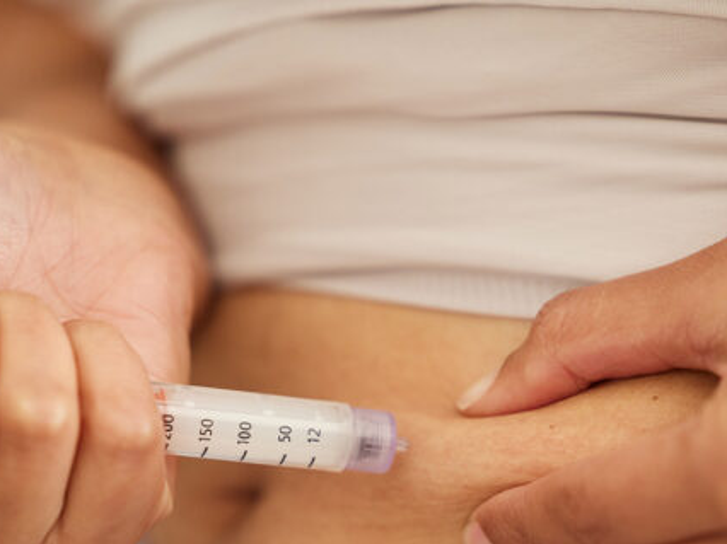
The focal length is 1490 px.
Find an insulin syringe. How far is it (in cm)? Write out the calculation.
Location: (275, 430)
Opposite edges: (162, 415), (407, 445)
Apparent span = sqrt((407 - 162)**2 + (445 - 415)**2) = 247 px
Real span ~ 4.6 cm
Depth = focal length * real span / apparent span = 1490 * 4.6 / 247 = 27.7 cm
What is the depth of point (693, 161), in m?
0.275
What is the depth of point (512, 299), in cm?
28.8
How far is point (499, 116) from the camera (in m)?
0.292
